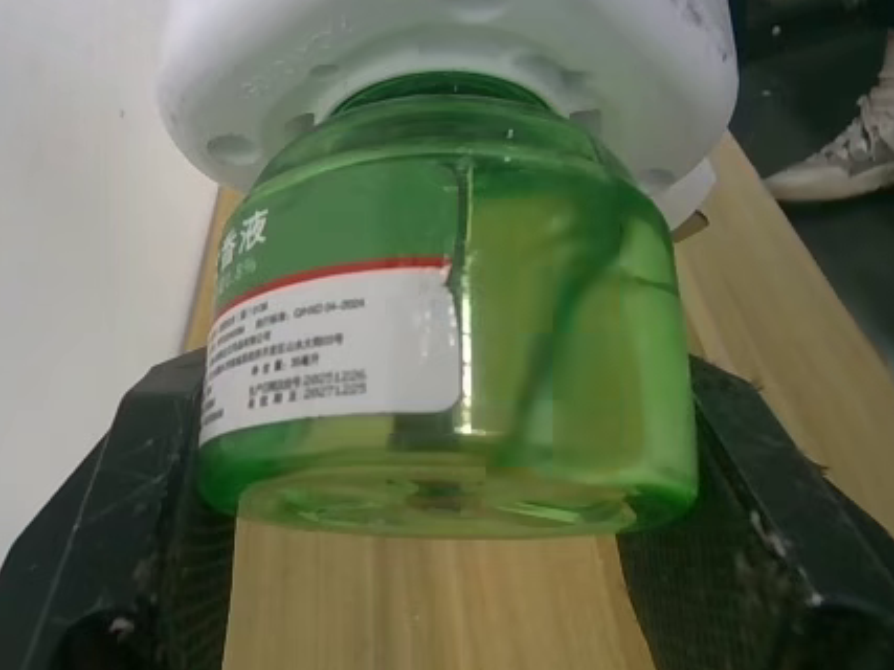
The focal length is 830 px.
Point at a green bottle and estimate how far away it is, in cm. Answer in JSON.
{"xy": [447, 342], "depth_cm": 5.9}
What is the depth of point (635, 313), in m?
0.06
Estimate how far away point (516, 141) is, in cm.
6.7
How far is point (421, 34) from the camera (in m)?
0.07
